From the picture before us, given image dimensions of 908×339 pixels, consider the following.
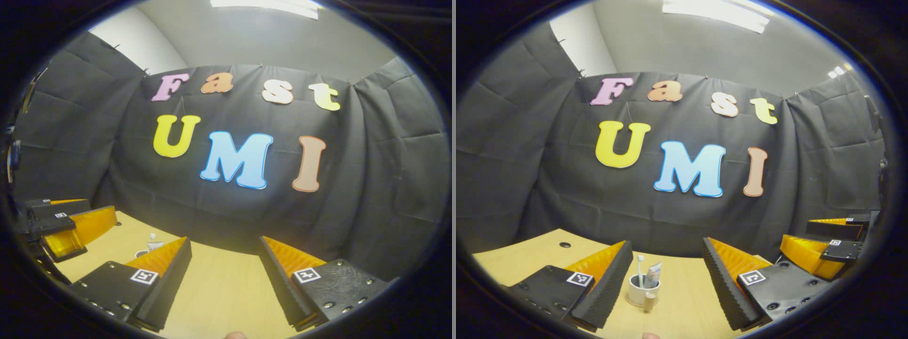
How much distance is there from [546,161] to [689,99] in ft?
3.815

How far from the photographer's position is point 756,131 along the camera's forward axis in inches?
37.99

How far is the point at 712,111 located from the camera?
0.988 m

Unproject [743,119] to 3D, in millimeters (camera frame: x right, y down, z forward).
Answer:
(462, -420, 996)

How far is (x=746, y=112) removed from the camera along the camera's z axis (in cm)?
101.0

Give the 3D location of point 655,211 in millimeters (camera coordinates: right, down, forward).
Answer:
(-146, 265, 787)

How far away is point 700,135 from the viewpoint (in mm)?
926

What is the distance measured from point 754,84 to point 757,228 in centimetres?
177.6

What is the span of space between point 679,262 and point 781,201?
0.768 m

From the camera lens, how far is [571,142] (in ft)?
2.679

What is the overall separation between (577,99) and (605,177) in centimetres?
85.2

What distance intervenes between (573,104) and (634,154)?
776mm

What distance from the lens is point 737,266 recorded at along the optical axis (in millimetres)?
82

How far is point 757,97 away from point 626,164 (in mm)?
1215

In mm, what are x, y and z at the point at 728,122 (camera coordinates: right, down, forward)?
(335, -379, 985)

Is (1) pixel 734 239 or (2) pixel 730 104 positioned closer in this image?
(1) pixel 734 239

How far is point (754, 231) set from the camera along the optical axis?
0.792m

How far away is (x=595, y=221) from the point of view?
2.376 feet

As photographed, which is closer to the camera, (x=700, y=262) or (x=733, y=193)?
(x=700, y=262)

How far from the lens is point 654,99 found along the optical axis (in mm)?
961
